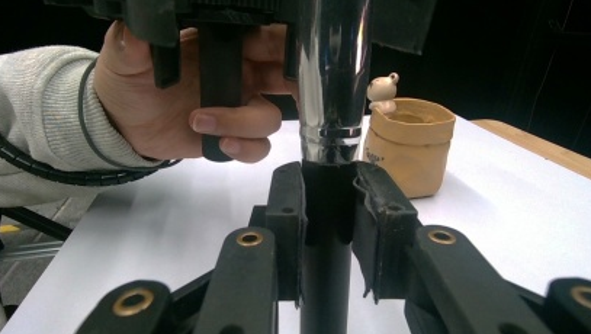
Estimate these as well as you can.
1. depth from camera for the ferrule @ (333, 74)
2.8 inches
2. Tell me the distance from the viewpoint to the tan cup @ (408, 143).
10.4 inches
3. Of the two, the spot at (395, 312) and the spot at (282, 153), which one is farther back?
The spot at (282, 153)
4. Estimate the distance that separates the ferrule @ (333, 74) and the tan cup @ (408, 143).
8.3 inches
